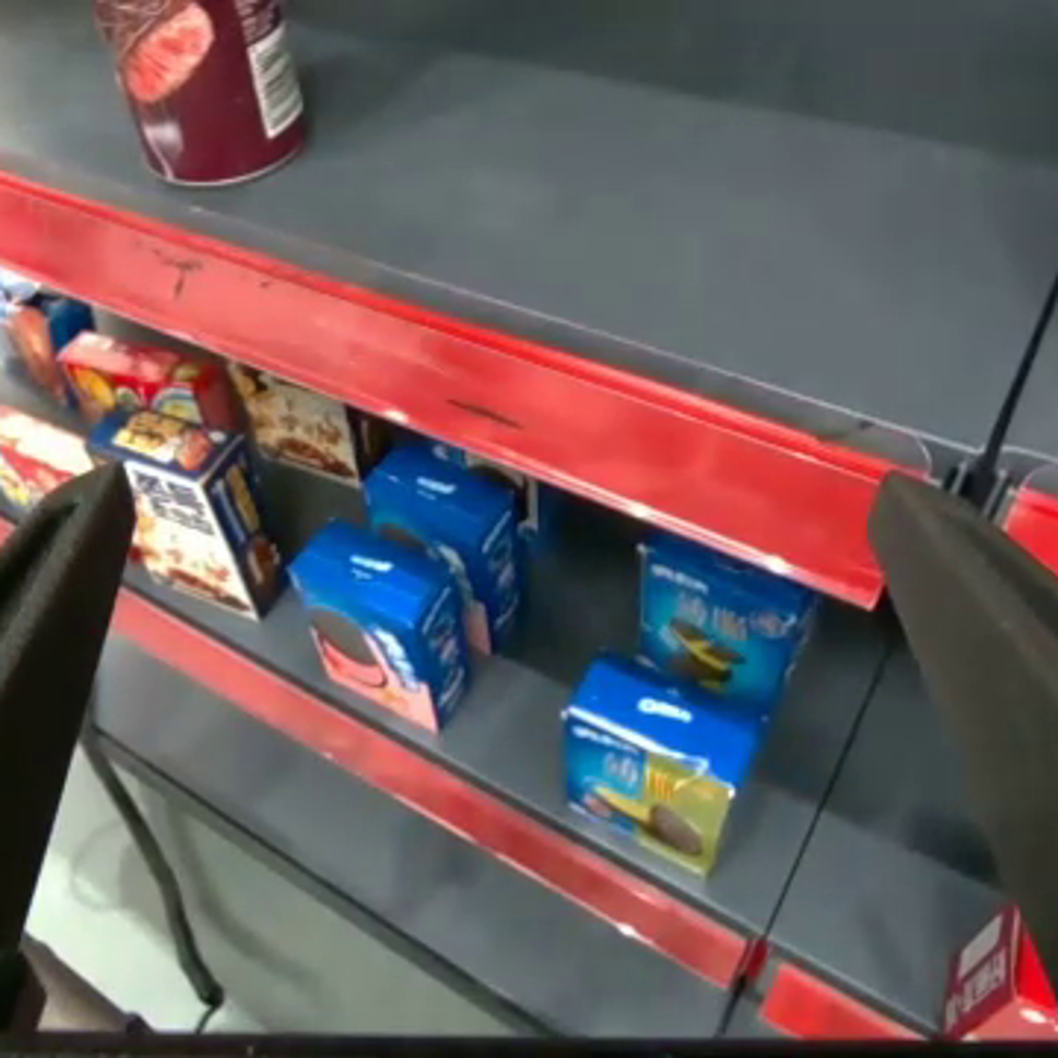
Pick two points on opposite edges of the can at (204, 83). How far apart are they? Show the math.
Real span ~ 6.2 cm
Edge pixels: (127, 101), (293, 63)
Span in the image = sqrt((293 - 127)**2 + (101 - 63)**2) = 170 px
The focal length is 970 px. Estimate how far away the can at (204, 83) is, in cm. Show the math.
Depth = focal length * real span / span in the image = 970 * 6.2 / 170 = 35.4 cm
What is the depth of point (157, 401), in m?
0.786
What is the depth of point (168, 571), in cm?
74.1
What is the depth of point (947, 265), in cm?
29.0
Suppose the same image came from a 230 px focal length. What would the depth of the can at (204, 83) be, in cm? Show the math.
Depth = focal length * real span / span in the image = 230 * 6.2 / 170 = 8.4 cm
